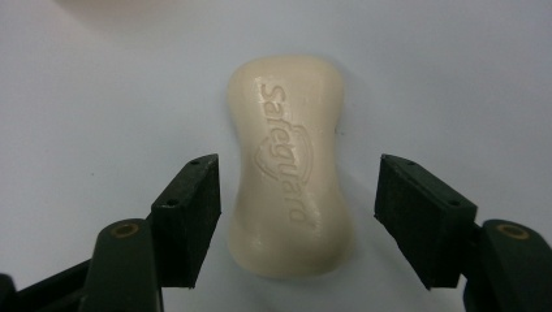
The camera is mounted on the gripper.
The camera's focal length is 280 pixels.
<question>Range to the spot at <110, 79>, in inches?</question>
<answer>It's about 6 in away.</answer>
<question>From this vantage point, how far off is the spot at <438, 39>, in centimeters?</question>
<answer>Close to 14 cm.</answer>
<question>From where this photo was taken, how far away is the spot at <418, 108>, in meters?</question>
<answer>Depth: 0.14 m.</answer>
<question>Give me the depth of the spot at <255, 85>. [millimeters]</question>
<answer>Roughly 114 mm.</answer>
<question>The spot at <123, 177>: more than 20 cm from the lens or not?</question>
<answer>no</answer>
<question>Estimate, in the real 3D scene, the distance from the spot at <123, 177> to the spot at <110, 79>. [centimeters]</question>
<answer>About 5 cm apart.</answer>
